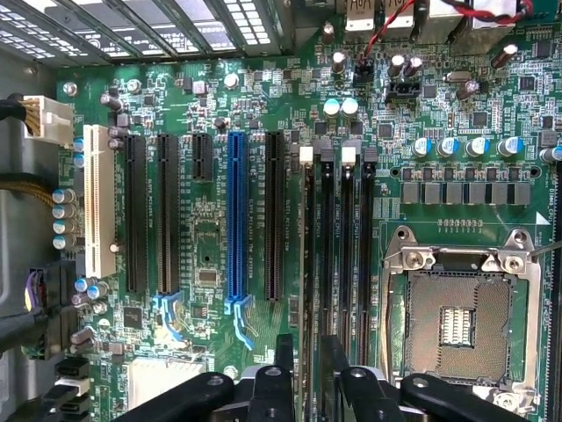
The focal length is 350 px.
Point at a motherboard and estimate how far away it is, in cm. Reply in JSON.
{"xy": [297, 195], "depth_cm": 18.9}
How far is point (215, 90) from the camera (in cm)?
19.3
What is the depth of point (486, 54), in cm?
17.0
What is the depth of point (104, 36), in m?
0.168
